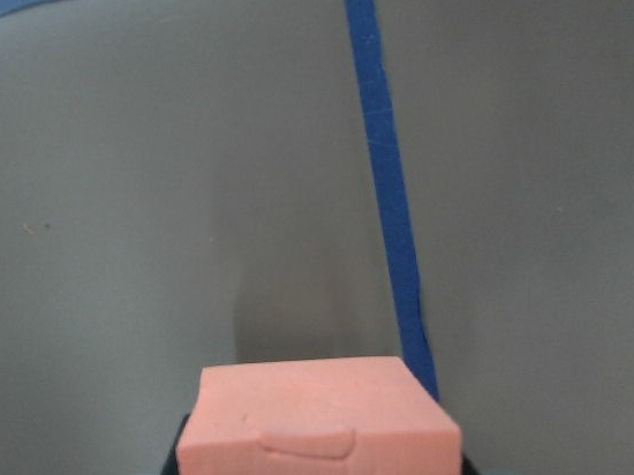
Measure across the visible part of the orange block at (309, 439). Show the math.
True size ≈ 6.5 cm
Edge pixels: (180, 439), (460, 439)
Size in the image = 460 − 180 = 280 px
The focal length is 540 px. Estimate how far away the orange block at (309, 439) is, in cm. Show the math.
Depth = focal length × true size / size in the image = 540 × 6.5 / 280 = 12.5 cm
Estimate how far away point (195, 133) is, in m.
0.185
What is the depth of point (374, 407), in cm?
13.8
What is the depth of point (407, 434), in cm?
12.5
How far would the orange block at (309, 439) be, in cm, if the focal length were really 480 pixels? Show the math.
Depth = focal length × true size / size in the image = 480 × 6.5 / 280 = 11.1 cm
